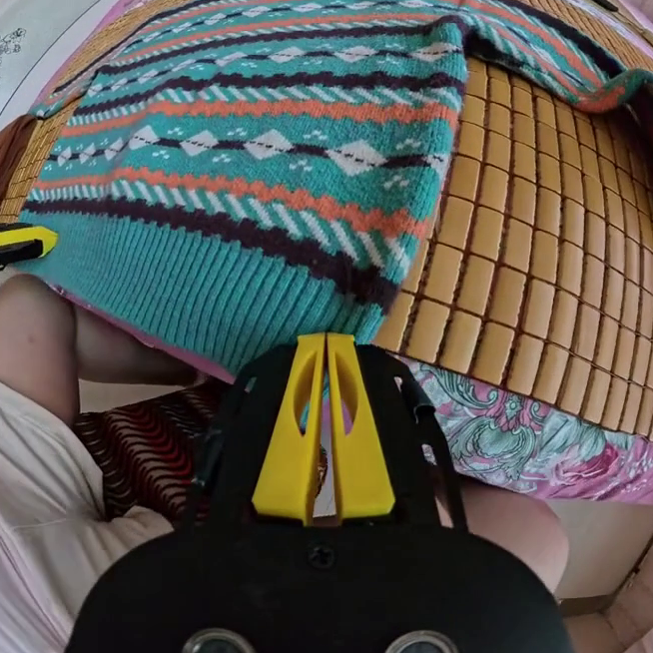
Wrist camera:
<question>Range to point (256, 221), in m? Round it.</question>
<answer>0.17</answer>
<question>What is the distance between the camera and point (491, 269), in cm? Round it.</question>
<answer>17</answer>
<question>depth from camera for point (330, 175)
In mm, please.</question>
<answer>169</answer>
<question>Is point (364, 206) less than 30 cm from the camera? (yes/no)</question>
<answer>Yes.</answer>
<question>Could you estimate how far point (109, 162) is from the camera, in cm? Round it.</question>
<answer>22</answer>
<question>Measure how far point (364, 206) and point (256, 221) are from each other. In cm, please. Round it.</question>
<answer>7</answer>
